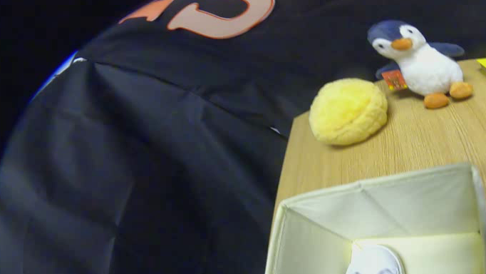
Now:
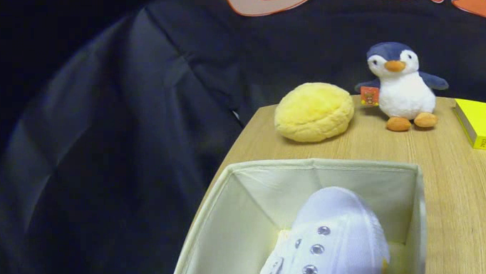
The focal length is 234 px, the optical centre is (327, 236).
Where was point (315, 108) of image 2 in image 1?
[346, 108]
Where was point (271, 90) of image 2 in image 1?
[298, 98]
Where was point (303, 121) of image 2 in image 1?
[340, 125]
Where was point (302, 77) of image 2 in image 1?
[321, 78]
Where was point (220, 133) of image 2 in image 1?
[268, 151]
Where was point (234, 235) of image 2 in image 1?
[313, 265]
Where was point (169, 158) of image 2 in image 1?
[227, 187]
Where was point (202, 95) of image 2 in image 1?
[232, 122]
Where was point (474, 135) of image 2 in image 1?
out of view
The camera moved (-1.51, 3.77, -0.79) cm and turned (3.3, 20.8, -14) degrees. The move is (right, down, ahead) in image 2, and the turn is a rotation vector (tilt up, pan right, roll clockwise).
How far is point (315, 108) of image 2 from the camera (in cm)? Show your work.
Same point in image 1: (346, 108)
Lens distortion: too large to triangulate
Depth by eye ≈ 37.5 cm
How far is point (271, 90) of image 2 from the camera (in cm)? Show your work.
Same point in image 1: (298, 98)
Lens distortion: too large to triangulate
Depth by eye ≈ 71.1 cm
